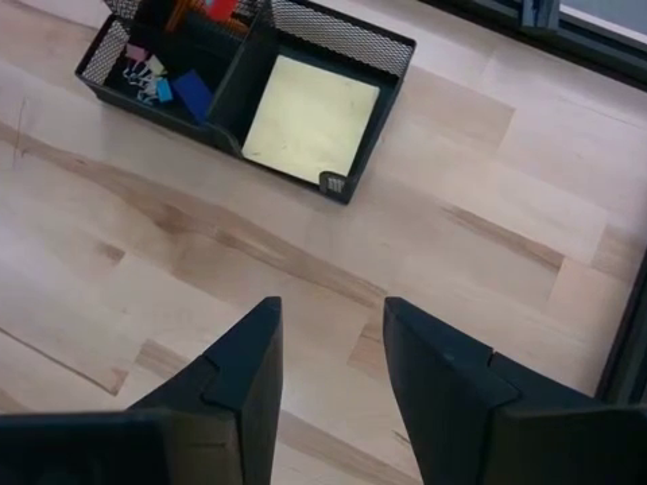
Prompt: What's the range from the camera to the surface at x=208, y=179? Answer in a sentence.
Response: Measured from the camera, the surface at x=208, y=179 is 0.316 m away.

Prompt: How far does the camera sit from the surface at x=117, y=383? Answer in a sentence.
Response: The distance from the camera to the surface at x=117, y=383 is 0.289 m.

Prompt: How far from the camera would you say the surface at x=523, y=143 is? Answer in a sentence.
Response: Along the camera's viewing axis, the surface at x=523, y=143 is 0.323 m out.

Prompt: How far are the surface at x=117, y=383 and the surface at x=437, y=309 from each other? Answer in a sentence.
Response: The segment joining the surface at x=117, y=383 and the surface at x=437, y=309 has a length of 0.222 m.

